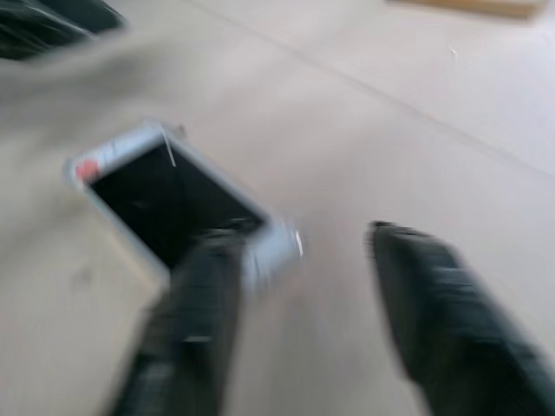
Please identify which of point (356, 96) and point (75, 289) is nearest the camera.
point (75, 289)
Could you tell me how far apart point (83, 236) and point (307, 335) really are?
11.8 cm
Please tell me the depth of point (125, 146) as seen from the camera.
18.9 cm
